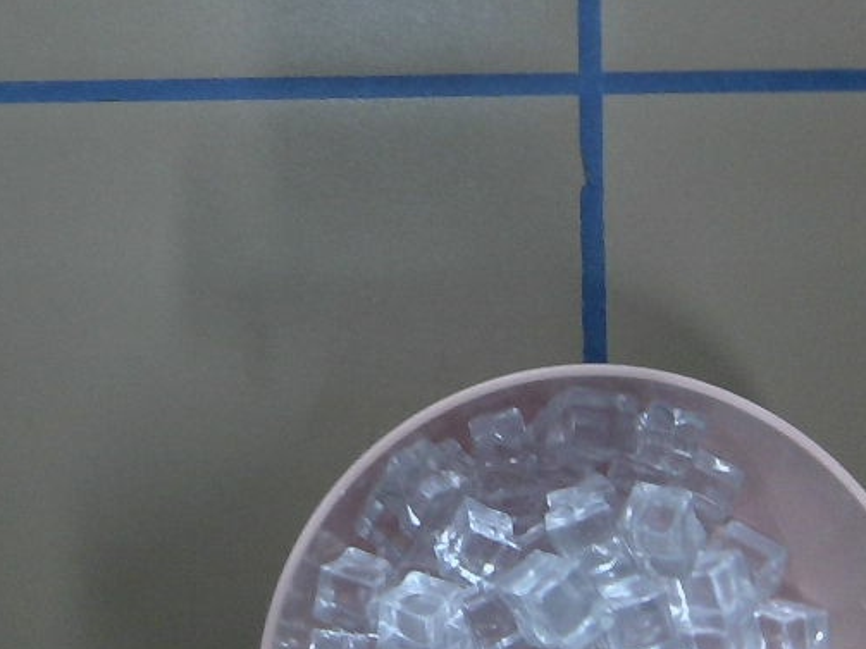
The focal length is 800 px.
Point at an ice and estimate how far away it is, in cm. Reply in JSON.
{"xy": [350, 582], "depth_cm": 27.8}
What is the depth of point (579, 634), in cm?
24.6
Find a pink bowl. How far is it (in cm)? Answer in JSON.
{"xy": [801, 496], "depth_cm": 26.0}
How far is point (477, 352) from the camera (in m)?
0.340
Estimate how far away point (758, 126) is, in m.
0.342
